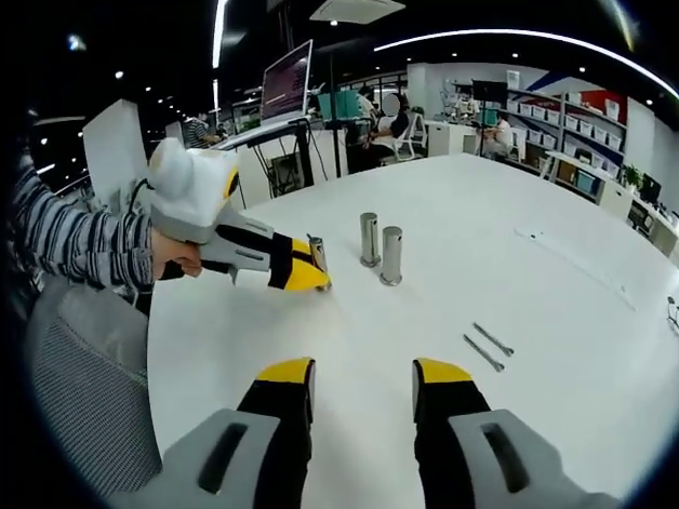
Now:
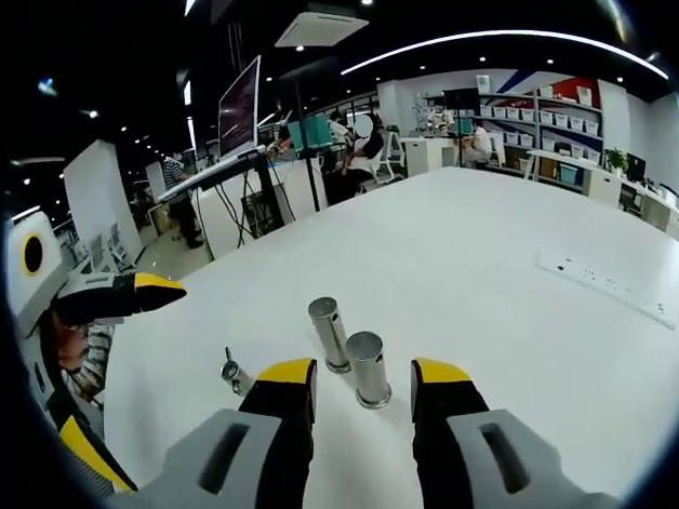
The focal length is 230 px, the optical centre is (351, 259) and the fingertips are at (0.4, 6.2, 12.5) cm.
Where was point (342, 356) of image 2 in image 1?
[373, 255]
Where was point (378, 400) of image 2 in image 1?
[395, 279]
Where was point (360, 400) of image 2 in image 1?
[383, 281]
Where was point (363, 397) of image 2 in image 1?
[385, 277]
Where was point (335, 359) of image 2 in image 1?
[368, 256]
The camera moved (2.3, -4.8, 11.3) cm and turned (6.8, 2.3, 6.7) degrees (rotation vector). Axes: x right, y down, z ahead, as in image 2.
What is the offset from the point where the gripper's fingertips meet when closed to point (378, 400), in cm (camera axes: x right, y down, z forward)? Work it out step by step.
Same point in image 1: (395, 279)
Lens distortion: too large to triangulate
Estimated depth ≈ 13.3 cm
Right of the camera ≈ 1.9 cm
Down from the camera ≈ 9.5 cm
From the fingertips = (right, down, depth) - fingertips = (1.9, 9.5, 13.3) - (0.4, 6.2, 12.5) = (1.5, 3.3, 0.8) cm
Between the fingers? no
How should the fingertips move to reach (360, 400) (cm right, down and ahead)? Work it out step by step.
Same point in image 1: (383, 281)
Lens distortion: too large to triangulate
Estimated depth ≈ 13.9 cm
Right of the camera ≈ 0.7 cm
Down from the camera ≈ 9.9 cm
From the fingertips = (right, down, depth) - fingertips = (0.7, 9.9, 13.9) - (0.4, 6.2, 12.5) = (0.3, 3.7, 1.4) cm
Between the fingers? no
